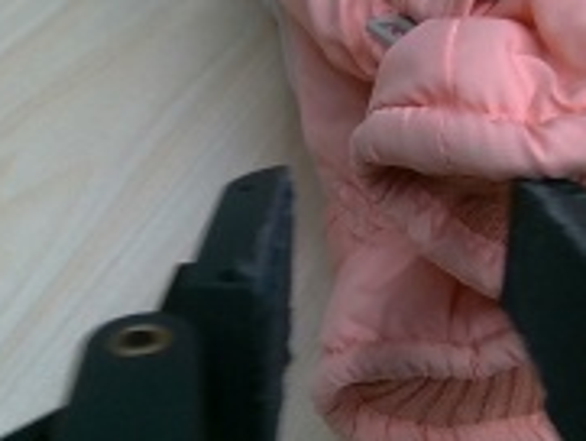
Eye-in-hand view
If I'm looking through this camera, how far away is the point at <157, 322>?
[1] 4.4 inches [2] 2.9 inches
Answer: [2]
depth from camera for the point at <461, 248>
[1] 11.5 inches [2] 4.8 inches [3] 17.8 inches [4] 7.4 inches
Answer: [2]
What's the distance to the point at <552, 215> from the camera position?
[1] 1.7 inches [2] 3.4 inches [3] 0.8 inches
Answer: [2]
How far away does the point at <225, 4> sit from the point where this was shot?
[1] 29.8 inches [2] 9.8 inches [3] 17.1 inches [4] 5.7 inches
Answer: [2]
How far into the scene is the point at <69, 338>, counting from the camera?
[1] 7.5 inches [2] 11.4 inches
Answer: [1]
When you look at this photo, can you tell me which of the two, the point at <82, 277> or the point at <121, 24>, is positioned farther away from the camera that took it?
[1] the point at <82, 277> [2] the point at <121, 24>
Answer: [2]
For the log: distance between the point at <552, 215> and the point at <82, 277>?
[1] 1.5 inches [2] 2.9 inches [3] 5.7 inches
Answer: [3]
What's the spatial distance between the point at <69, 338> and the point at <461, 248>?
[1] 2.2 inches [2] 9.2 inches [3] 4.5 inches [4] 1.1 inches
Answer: [3]
